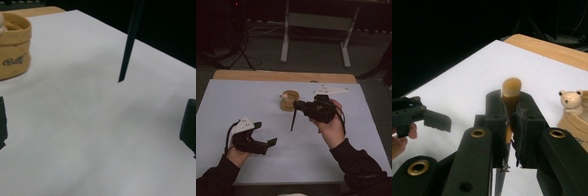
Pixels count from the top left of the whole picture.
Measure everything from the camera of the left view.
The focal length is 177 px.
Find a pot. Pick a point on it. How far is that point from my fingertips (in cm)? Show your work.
Where the fingertips would meet: pixel (92, 108), depth ≈ 11.2 cm
Pot: pixel (1, 45), depth ≈ 23.0 cm
Forward = object depth − fingertip depth = 23.0 − 11.2 = 11.8 cm
Right of the fingertips ≈ -10.7 cm
Down from the fingertips ≈ -7.5 cm
Distance = √(forward² + right² + down²) = √(11.8² + (-10.7)² + (-7.5)²) = 17.6 cm
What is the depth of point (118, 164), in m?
0.207
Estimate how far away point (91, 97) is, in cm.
28.6
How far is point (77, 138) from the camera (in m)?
0.221
